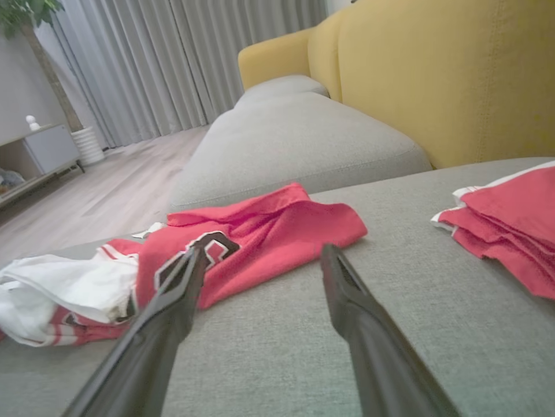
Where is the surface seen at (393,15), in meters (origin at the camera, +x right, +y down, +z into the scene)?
(0.274, -0.455, 0.718)

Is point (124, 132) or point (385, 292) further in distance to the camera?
point (124, 132)

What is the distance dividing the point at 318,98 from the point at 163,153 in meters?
1.923

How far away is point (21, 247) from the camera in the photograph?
143.1cm

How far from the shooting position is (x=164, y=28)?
10.349 ft

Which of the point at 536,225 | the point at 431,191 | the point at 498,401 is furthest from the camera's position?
the point at 431,191

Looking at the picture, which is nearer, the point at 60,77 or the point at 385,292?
the point at 385,292

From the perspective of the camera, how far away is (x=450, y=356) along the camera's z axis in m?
0.155

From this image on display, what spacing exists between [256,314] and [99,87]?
13.496 ft

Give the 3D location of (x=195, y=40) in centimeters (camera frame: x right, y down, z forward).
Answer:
(-91.2, -184.5, 321.7)

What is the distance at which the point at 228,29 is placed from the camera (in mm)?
3186

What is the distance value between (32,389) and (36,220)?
2.144m

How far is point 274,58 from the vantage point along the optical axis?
2.564 m

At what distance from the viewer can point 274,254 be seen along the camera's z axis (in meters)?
0.245

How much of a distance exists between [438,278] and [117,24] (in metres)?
4.033

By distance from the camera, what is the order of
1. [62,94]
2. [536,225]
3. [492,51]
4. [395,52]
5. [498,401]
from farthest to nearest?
1. [62,94]
2. [395,52]
3. [492,51]
4. [536,225]
5. [498,401]

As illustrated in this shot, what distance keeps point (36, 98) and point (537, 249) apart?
3.764m

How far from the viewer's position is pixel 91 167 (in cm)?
289.8

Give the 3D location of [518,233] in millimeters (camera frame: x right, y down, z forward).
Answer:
(157, 16, 191)

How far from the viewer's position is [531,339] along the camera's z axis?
0.156m

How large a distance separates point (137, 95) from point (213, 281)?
12.722ft

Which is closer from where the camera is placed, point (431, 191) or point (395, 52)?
point (431, 191)

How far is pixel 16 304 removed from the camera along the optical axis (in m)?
0.197
